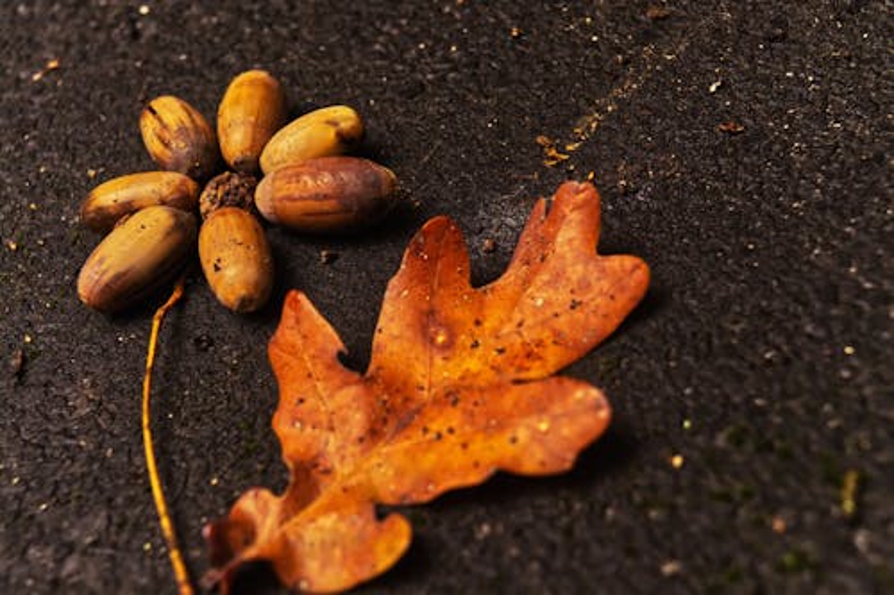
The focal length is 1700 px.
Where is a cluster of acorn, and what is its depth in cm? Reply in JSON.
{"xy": [227, 195], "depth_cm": 34.3}
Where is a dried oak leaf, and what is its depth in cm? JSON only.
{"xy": [431, 393], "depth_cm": 29.6}
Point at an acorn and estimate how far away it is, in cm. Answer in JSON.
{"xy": [326, 193], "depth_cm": 33.1}
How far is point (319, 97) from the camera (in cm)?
37.5
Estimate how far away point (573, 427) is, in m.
0.278
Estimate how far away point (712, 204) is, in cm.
32.5
